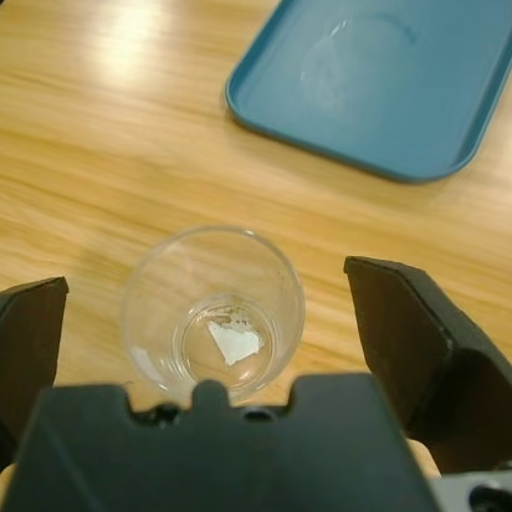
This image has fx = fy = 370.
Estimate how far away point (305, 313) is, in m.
0.218
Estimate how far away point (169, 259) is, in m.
0.241
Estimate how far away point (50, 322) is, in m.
0.109
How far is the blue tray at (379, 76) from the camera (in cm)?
26.3
